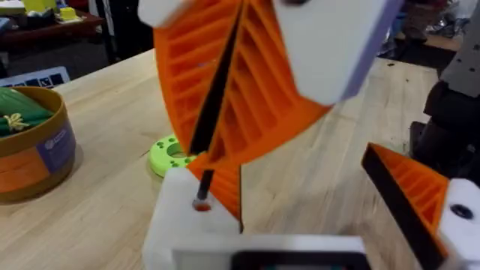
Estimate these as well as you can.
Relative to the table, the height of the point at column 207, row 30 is 25.5 cm.
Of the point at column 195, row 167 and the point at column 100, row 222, the point at column 195, row 167 is higher.
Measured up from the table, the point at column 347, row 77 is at 25.6 cm.
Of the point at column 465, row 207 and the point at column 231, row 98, the point at column 231, row 98 is higher.
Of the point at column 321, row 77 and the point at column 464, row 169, the point at column 321, row 77 is higher.
